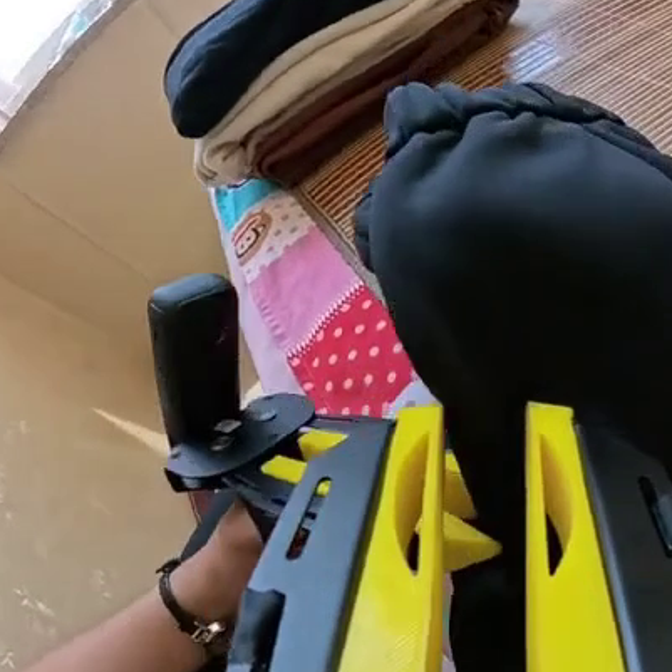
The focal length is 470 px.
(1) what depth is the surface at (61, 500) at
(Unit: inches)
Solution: ~39.4 in
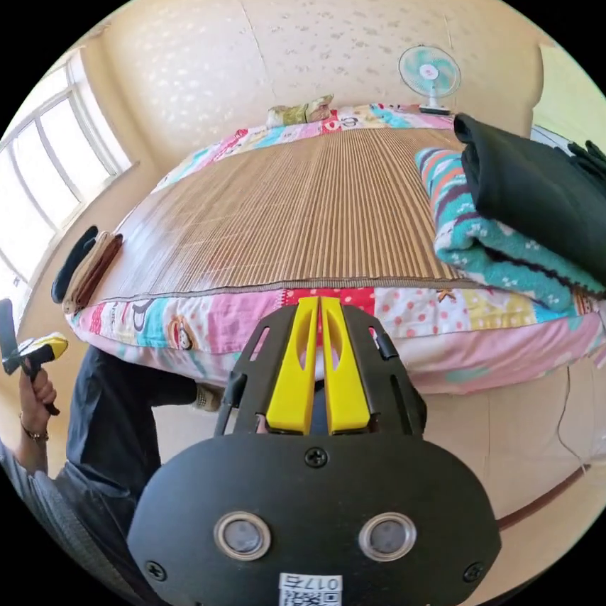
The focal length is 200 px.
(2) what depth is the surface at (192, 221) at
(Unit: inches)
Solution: ~21.9 in
